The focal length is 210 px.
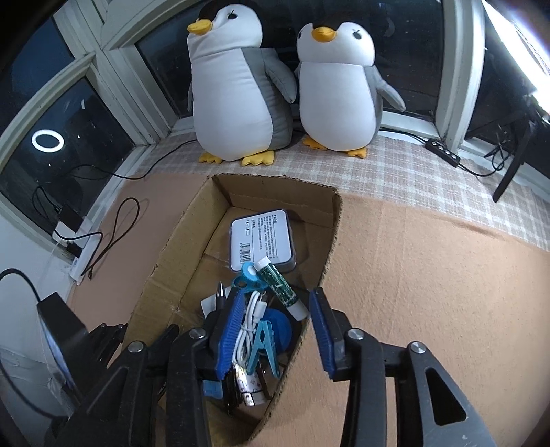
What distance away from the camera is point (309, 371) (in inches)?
7.17

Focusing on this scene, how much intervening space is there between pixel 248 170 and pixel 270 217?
0.141m

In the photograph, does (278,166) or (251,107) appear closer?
(251,107)

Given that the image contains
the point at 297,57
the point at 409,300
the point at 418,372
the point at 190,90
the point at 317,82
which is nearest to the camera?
the point at 418,372

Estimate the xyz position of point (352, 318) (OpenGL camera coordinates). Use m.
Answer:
(0.078, -0.080, -0.198)

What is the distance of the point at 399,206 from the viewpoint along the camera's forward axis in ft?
0.790

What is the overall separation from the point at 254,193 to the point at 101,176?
0.503 m

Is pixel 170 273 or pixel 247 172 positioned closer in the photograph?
pixel 170 273

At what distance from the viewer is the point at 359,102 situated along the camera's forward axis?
0.218m

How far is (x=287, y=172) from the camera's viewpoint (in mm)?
317

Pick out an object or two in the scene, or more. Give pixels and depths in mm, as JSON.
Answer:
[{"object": "green-and-white tube", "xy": [280, 289], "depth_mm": 195}, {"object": "blue clothes peg", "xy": [263, 347], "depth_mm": 175}, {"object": "white tin", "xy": [263, 241], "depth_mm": 227}]

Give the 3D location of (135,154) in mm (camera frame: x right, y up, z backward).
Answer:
(-411, 248, -488)

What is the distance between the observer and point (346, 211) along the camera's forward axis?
25.7 cm

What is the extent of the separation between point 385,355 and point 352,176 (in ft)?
0.868

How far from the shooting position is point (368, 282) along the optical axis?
0.690ft

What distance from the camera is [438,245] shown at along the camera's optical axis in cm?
20.4

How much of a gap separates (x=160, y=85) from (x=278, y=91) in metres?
0.391

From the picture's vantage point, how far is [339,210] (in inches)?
7.28
